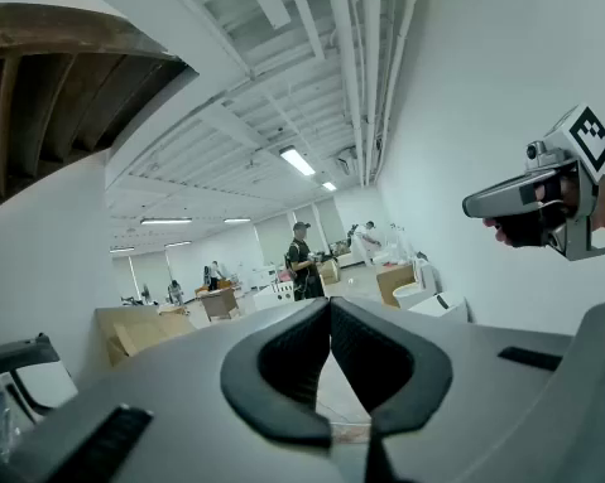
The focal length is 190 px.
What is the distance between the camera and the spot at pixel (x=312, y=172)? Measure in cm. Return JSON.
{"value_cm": 298}
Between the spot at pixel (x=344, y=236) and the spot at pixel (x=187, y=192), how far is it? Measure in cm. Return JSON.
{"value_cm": 396}
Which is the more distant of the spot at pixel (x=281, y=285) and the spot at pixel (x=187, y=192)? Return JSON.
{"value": "spot at pixel (x=281, y=285)"}
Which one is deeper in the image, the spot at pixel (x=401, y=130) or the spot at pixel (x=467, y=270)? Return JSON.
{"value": "spot at pixel (x=401, y=130)"}
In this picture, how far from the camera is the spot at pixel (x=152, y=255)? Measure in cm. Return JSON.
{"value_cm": 506}
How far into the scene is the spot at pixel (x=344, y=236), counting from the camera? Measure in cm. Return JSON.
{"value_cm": 527}
